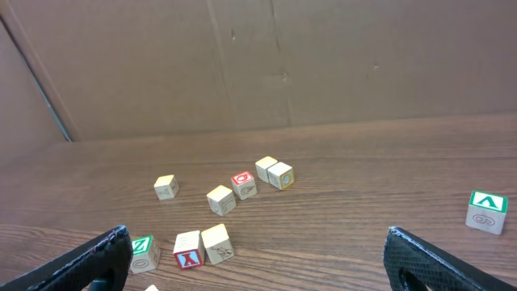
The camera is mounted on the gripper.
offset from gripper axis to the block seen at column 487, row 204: 10 in to the right; 4 in down
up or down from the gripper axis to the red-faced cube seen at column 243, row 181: down
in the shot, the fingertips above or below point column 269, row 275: above
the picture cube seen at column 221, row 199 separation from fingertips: 12 in
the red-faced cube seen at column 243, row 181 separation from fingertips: 13 in
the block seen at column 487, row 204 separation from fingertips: 12 in
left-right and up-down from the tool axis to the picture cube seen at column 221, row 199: 2 in to the left; 6 in down
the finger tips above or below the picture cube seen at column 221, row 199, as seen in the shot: below
